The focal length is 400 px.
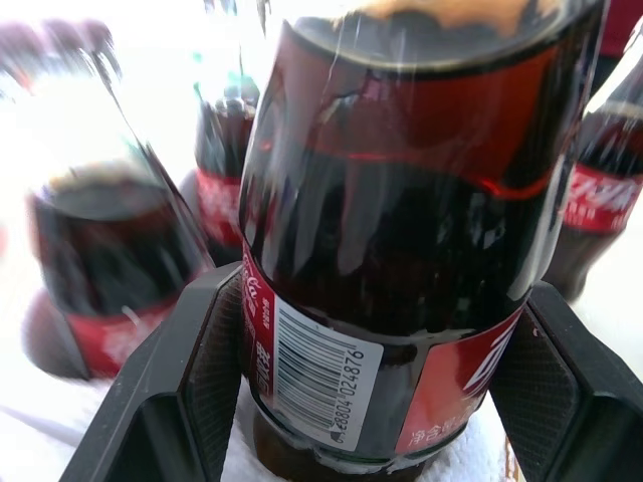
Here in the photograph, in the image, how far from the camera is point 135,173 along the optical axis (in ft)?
0.368

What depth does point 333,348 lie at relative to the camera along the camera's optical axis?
5.9 centimetres

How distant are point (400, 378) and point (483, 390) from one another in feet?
0.074

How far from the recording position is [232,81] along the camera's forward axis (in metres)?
0.154

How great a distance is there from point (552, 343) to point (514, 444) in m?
0.022

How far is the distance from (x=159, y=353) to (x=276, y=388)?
2.1 centimetres

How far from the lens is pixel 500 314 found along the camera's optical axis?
6.0cm

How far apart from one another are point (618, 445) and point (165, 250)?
0.115 m

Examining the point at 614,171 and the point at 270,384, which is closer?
the point at 270,384

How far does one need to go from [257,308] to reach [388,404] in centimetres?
2.6

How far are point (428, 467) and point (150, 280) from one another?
0.093 m

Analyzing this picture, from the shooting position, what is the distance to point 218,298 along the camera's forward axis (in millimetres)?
76

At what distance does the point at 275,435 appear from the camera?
0.081 meters

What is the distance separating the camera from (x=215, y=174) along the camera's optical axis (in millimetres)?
174

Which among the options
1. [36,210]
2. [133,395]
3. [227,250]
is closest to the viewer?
[133,395]

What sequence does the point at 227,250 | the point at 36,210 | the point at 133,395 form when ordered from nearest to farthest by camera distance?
the point at 133,395 → the point at 36,210 → the point at 227,250

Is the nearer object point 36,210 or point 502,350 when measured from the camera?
point 502,350

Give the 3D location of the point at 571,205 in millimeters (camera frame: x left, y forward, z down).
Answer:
(-140, 221, -21)

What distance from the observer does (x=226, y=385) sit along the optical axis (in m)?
0.075

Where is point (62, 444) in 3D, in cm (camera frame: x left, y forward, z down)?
(7.2, 10.9, 5.7)

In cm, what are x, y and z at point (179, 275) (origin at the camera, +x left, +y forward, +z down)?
(4.6, 12.7, 1.1)

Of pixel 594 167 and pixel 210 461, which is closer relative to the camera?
pixel 210 461

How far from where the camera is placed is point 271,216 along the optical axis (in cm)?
6.0
